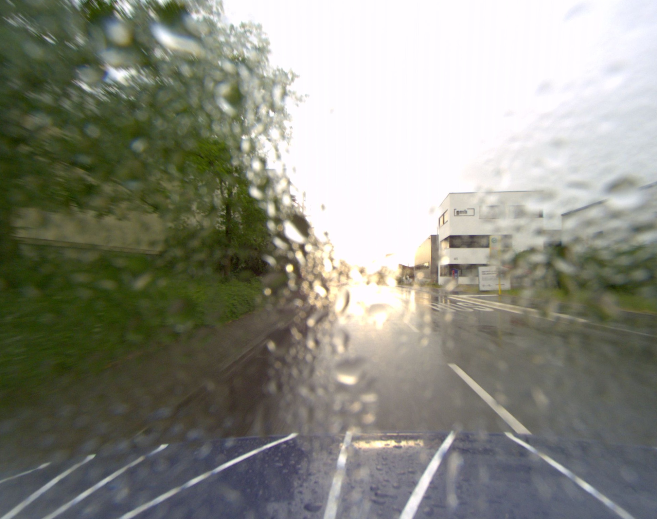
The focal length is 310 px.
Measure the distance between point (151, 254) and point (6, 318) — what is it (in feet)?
34.8

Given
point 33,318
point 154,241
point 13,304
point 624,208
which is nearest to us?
point 33,318

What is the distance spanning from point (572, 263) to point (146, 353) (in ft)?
63.9

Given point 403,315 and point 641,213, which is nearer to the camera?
point 403,315

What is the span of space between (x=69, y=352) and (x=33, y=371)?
1.90 feet

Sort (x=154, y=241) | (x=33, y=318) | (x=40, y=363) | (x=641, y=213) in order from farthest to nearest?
(x=641, y=213) → (x=154, y=241) → (x=33, y=318) → (x=40, y=363)

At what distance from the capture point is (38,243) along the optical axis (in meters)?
9.94

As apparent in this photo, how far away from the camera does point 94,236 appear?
1176 cm

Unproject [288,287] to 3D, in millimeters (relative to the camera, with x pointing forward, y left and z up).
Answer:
(22155, 2730, -2068)

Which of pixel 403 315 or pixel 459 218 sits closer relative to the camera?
pixel 403 315

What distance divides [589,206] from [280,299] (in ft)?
71.4

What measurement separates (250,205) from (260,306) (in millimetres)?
4308

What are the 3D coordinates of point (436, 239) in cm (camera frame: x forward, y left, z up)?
(5189, -1862, 338)

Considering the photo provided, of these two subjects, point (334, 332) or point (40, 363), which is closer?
point (40, 363)

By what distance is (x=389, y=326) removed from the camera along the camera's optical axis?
32.1 ft

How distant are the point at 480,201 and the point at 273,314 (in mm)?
35221

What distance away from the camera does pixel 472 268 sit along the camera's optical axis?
3852 cm

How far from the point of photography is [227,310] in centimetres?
1031

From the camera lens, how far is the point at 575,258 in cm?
1557

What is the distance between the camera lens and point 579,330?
800 centimetres

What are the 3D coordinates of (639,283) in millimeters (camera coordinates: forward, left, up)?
(11821, -12876, -1006)

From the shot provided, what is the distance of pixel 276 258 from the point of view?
67.2ft

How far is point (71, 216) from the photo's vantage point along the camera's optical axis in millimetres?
5499
